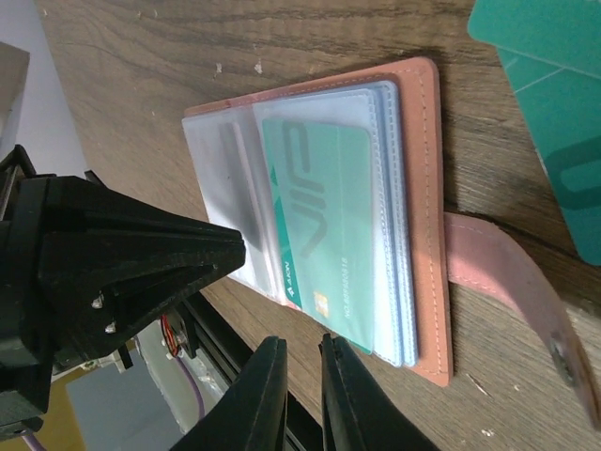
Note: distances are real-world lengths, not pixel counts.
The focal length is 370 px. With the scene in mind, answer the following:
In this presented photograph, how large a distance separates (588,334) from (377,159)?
0.067 metres

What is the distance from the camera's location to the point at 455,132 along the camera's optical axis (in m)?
0.094

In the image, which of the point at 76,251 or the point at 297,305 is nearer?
the point at 76,251

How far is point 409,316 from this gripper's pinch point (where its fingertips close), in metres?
0.041

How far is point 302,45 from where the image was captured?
125mm

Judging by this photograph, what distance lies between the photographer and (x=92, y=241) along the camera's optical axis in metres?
0.130

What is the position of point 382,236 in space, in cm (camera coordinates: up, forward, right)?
(-0.3, 11.4, 2.6)

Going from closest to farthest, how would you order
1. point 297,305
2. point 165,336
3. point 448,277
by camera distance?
point 448,277 → point 297,305 → point 165,336

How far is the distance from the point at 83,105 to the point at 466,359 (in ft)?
1.607

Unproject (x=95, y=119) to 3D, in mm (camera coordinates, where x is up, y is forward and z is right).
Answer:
(121, 417, -233)

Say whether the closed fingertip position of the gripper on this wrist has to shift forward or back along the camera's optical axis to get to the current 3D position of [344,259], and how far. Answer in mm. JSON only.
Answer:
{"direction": "forward", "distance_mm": 37}

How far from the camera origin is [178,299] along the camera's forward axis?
0.167 meters

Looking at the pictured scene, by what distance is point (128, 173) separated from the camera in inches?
15.00

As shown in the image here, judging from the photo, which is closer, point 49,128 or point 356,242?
point 356,242

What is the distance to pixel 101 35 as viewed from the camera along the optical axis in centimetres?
29.1

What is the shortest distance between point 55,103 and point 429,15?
631 millimetres

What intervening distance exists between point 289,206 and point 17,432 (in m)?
0.134

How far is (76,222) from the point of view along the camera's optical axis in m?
0.140

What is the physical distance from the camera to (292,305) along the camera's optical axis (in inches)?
7.25

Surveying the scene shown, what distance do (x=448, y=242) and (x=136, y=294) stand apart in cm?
13.7

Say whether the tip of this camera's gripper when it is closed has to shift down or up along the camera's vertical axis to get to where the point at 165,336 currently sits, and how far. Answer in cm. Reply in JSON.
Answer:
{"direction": "down", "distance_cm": 10.3}

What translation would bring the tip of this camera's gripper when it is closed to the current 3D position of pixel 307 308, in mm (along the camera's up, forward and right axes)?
(-3, 70, 2)

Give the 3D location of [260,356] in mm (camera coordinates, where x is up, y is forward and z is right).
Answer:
(-28, 79, -8)

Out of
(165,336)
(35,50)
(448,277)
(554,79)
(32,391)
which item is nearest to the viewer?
(554,79)

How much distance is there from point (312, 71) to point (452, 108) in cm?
5.3

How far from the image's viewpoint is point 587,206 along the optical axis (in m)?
0.076

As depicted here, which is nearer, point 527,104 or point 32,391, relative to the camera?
point 527,104
